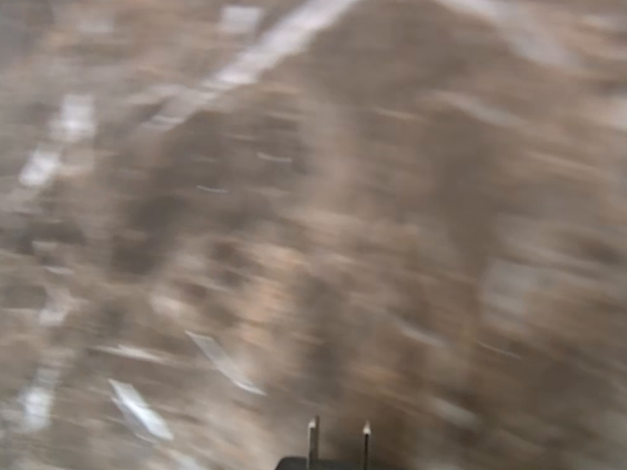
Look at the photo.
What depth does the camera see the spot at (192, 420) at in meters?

Approx. 0.141 m.

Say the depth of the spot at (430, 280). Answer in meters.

Approx. 0.107 m.

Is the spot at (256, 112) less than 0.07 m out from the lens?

No.

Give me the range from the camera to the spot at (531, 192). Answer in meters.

Approx. 0.097 m.

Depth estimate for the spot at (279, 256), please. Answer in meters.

Approx. 0.128 m.

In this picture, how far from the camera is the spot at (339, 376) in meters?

Approx. 0.117 m.

